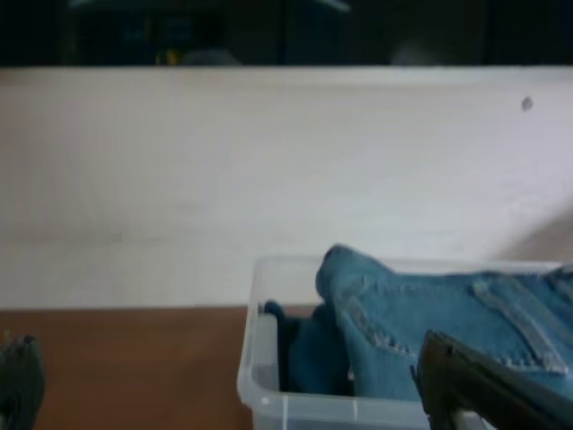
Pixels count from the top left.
Q: What left-right and up-down translation of the end effector aligns it with the container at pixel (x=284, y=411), leaving depth alone?
[A] left: 3.2 cm, down: 14.1 cm [B] right: 3.2 cm, up: 14.1 cm [C] right: 3.2 cm, down: 14.1 cm [D] left: 3.2 cm, up: 14.1 cm
A: C
Q: I'm aiming for the jeans at pixel (x=534, y=318): left or right from here?
[A] left [B] right
A: B
Q: If we only count the gripper's forward direction, how far is the jeans at pixel (x=534, y=318) from the fingertips?
[A] 20.7 cm [B] 41.6 cm [C] 83.7 cm [D] 168.2 cm
A: A
Q: If the hand keeps moving straight where it points, how far until the fingertips are level with the container?
[A] 9.0 cm [B] 4.7 cm [C] 17.2 cm
A: A
